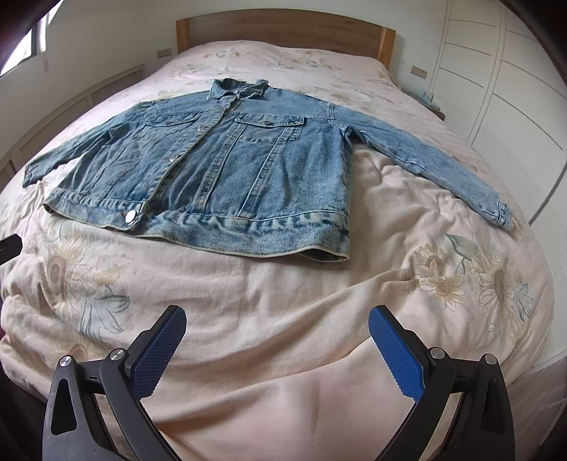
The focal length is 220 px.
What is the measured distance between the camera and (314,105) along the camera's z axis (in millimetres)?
448

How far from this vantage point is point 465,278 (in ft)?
0.633

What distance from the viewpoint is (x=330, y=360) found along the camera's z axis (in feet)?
0.488

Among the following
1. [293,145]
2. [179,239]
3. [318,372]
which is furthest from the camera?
[293,145]

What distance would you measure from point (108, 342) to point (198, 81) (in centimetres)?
95.6

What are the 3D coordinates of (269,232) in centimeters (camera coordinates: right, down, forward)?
(-1.0, -0.9, 20.9)

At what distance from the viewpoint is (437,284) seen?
0.195 metres

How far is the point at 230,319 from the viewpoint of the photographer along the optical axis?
16.6 centimetres

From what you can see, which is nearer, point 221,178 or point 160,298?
point 160,298

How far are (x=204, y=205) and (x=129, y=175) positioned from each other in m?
0.155

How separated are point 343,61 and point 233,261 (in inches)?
62.03

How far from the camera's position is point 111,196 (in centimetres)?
23.1

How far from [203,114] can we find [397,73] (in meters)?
2.024

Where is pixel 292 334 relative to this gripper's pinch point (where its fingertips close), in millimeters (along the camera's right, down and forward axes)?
(9, 35, 32)

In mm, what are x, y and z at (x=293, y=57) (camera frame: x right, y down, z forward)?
(87, -1176, 1033)

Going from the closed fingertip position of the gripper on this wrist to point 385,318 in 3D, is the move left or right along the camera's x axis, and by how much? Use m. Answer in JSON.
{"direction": "right", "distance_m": 0.051}

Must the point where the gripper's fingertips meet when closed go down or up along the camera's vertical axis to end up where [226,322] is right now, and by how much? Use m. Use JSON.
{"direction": "down", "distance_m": 0.027}

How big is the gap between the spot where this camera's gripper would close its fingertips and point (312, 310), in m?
0.054

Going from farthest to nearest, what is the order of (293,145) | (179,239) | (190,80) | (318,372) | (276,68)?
(276,68), (190,80), (293,145), (179,239), (318,372)

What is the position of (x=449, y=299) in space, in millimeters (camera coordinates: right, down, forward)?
(183, 62, 179)

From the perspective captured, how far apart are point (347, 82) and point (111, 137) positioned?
96.7 cm

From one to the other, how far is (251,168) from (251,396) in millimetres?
251

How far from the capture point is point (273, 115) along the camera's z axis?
15.70 inches

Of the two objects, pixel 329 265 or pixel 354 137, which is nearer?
pixel 329 265

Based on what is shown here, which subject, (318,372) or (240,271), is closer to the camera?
(318,372)

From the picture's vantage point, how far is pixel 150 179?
240 millimetres

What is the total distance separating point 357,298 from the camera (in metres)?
0.180
